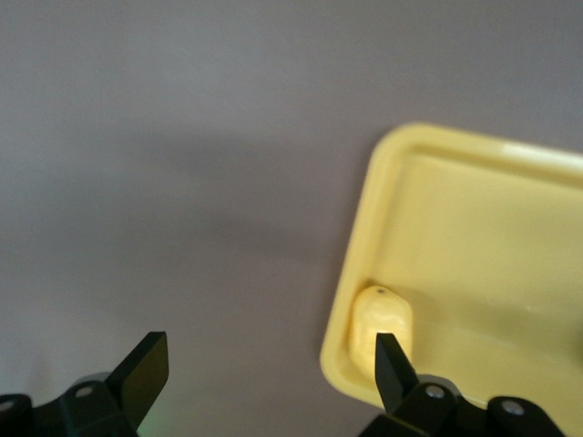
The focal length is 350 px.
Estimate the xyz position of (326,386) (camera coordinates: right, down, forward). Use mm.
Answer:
(36, 182, 389)

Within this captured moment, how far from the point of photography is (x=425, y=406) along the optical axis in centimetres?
9.8

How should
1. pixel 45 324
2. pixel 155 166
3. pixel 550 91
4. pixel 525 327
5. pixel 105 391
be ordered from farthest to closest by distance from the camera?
pixel 45 324 > pixel 155 166 > pixel 525 327 > pixel 550 91 > pixel 105 391

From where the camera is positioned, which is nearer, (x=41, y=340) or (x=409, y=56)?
(x=409, y=56)

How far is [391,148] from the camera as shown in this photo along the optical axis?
29.6cm

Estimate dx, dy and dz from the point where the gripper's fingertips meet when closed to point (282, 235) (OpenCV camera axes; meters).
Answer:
(-0.001, -0.049, 0.200)

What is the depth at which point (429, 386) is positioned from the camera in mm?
107

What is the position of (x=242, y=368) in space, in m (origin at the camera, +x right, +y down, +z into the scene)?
(-0.061, 0.174, 0.420)

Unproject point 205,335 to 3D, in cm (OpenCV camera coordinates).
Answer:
(-10.8, 13.7, 42.7)

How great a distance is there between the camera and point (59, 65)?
0.406 m

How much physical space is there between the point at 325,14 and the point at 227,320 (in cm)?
33.1

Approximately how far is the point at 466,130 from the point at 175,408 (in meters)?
0.482

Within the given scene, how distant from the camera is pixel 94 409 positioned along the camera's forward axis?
0.322 feet

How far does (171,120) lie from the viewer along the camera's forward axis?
376 mm

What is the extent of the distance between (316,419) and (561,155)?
0.357 m

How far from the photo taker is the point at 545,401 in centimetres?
31.9

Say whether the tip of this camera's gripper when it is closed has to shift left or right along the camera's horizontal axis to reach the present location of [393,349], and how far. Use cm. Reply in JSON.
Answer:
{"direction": "right", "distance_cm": 4.7}

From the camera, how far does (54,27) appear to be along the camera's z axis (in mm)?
397

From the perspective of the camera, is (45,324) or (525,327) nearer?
(525,327)

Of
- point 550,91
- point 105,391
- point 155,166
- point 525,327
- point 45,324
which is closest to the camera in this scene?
point 105,391

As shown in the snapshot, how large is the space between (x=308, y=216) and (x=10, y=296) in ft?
1.630

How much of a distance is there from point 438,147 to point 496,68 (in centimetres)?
7.1

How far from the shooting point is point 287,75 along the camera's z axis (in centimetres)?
32.6

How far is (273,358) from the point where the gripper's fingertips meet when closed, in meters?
0.256

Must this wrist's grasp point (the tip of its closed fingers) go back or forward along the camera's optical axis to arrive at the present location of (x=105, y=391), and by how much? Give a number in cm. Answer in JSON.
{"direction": "back", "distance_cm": 5.7}

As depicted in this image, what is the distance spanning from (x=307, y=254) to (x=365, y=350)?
0.348 ft

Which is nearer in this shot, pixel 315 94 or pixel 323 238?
pixel 315 94
